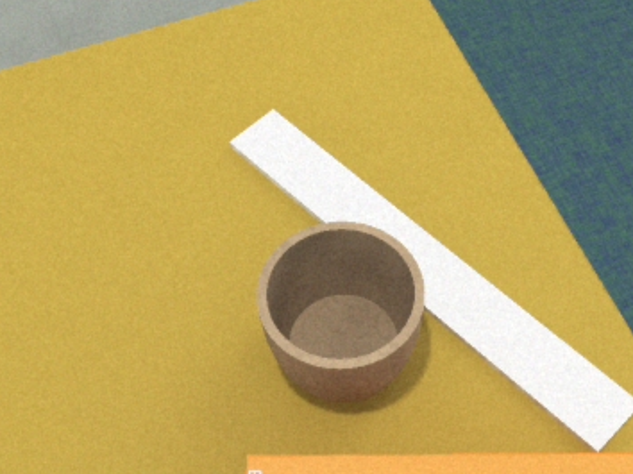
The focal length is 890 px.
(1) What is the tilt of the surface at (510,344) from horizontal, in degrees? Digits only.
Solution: 0
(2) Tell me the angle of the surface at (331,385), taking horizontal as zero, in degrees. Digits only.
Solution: 85
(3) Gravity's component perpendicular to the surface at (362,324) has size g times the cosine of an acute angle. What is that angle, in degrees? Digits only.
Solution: 0
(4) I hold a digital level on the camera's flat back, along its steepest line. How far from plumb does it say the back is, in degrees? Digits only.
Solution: 57
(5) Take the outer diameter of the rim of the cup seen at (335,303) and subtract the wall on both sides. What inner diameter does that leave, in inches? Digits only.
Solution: 2
